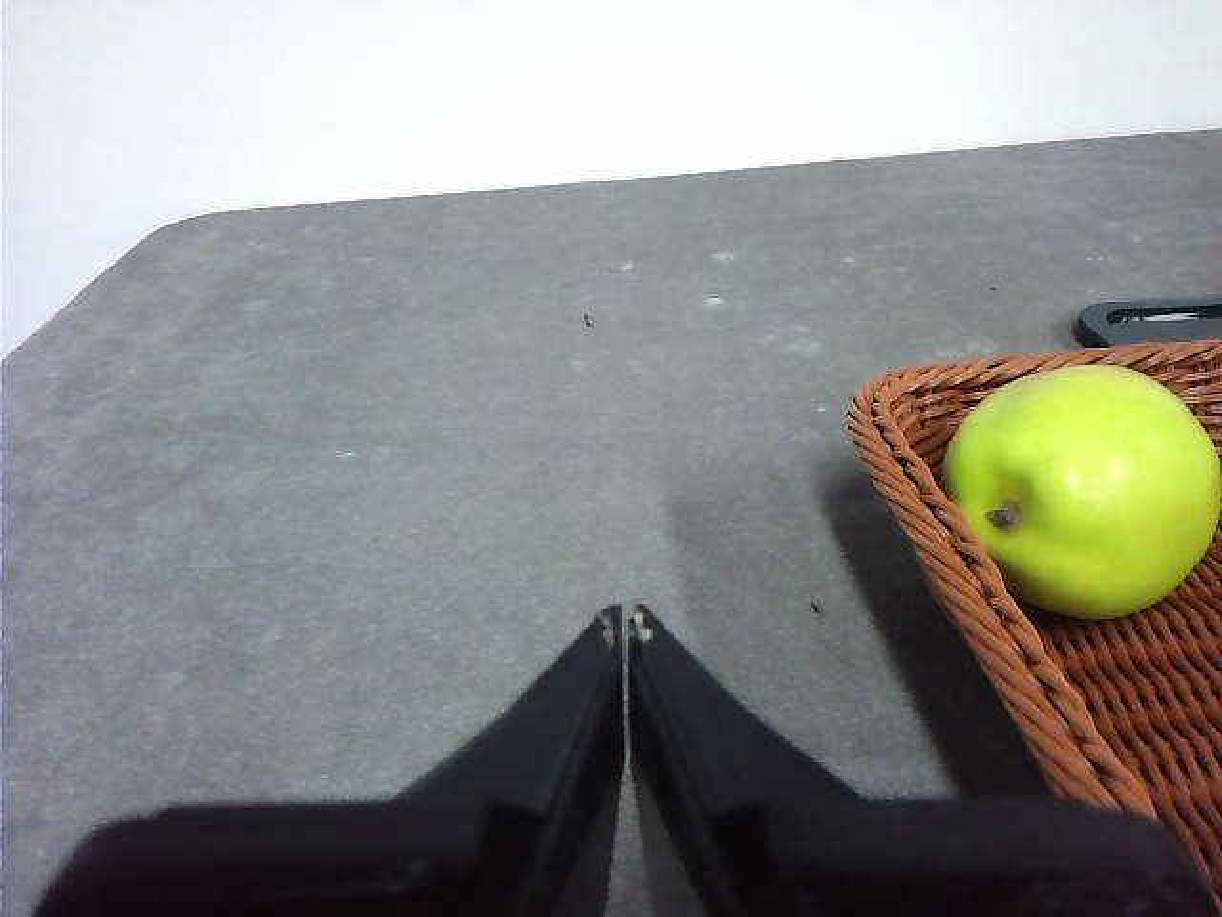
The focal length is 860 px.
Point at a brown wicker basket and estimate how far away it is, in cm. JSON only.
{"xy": [955, 554], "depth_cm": 21.9}
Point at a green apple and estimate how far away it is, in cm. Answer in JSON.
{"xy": [1083, 488], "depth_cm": 22.9}
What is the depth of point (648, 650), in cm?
11.4
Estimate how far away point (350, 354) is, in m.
0.48
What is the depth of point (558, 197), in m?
0.70
